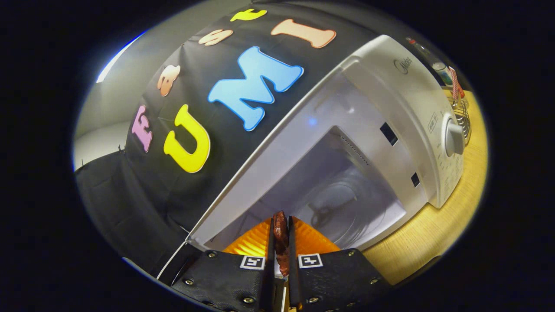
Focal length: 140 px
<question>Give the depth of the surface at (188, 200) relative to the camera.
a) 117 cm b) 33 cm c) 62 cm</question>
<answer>c) 62 cm</answer>
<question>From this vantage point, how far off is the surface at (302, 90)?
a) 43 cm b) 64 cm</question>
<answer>a) 43 cm</answer>
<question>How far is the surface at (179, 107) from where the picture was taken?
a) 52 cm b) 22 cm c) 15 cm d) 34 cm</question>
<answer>a) 52 cm</answer>
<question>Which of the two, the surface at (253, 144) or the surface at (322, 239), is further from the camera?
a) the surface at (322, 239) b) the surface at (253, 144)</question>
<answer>b) the surface at (253, 144)</answer>
